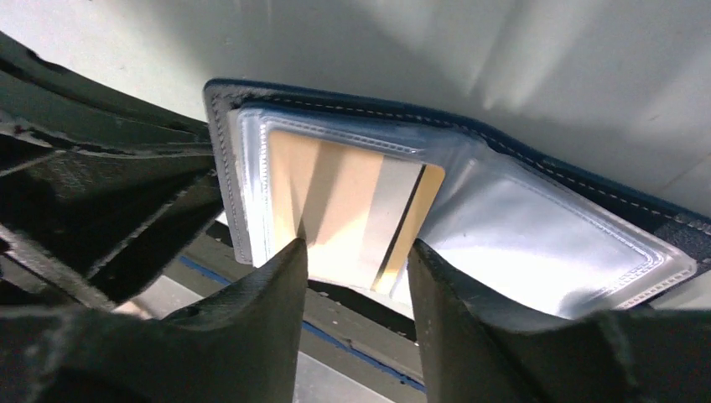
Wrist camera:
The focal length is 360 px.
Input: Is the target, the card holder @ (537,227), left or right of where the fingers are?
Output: right
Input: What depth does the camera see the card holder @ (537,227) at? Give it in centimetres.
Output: 11.2 centimetres
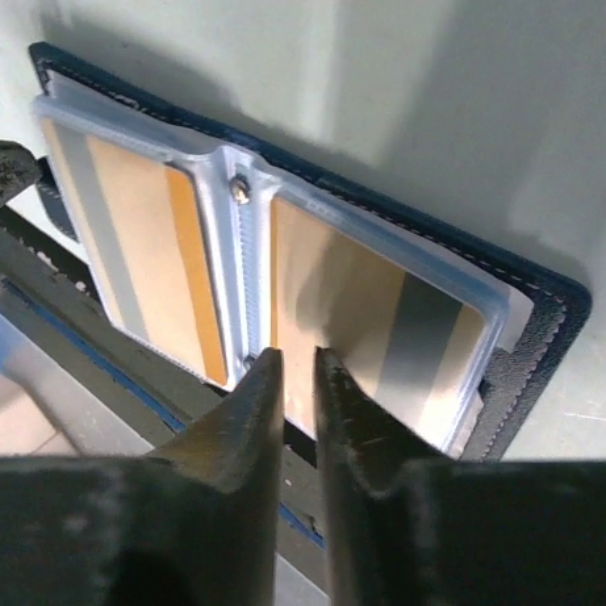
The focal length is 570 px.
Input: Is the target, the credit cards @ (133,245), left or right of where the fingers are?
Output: left
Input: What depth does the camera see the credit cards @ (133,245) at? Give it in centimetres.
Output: 16.4 centimetres
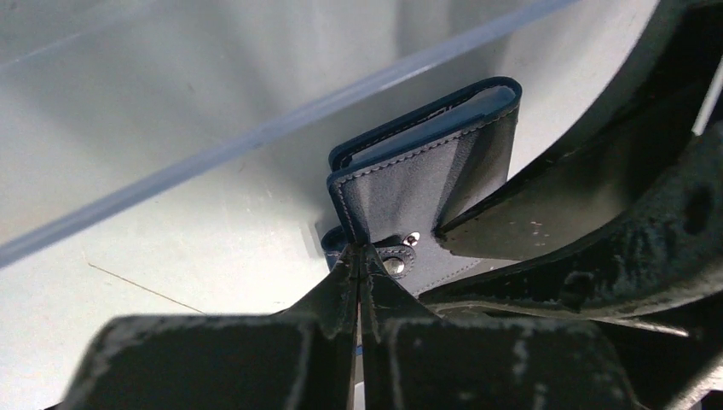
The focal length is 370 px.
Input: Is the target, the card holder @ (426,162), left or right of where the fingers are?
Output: right
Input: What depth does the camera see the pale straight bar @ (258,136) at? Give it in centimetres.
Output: 11.0 centimetres
